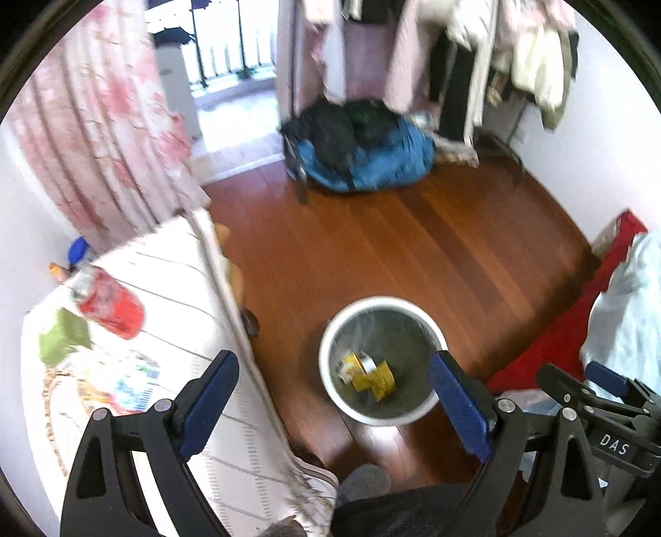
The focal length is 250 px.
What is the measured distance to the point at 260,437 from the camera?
0.233 metres

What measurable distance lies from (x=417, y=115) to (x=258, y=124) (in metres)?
0.984

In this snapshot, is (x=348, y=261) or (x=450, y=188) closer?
(x=348, y=261)

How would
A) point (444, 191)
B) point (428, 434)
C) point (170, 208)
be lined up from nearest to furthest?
point (428, 434), point (170, 208), point (444, 191)

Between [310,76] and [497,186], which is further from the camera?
[497,186]

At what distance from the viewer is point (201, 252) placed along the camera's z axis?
0.347 metres

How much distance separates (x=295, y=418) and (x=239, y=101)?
84.63 inches

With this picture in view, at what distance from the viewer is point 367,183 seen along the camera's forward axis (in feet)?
2.952

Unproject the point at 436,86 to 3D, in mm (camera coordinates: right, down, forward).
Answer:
(518, -959, 904)

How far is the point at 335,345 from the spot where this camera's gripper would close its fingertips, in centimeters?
36.8

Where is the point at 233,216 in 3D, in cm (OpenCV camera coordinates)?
(-38.4, -25.3, 92.7)

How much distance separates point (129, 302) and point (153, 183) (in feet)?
2.473

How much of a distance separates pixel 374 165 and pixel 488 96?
676mm

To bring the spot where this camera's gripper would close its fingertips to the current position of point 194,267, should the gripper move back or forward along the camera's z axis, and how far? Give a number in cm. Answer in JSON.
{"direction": "forward", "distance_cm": 19.2}

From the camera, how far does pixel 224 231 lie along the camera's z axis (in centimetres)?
48.8

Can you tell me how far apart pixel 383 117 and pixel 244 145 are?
2.593ft

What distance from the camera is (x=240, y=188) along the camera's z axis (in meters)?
1.006

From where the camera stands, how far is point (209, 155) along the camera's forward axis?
115.2 cm

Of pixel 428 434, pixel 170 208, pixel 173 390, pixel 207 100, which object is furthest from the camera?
pixel 207 100

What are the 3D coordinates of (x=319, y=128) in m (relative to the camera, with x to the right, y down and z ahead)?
(-0.044, -0.552, 0.800)

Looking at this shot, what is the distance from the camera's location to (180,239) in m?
0.342

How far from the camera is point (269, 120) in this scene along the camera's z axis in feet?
4.427

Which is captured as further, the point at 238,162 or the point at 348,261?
the point at 238,162

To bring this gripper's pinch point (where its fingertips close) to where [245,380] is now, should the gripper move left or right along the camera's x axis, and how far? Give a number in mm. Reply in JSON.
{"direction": "left", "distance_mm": 107}

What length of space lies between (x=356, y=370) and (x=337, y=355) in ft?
0.373

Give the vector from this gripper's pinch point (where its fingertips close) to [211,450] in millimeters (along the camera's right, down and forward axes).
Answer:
(-130, 150, 79)

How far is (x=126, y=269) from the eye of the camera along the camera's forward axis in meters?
0.311
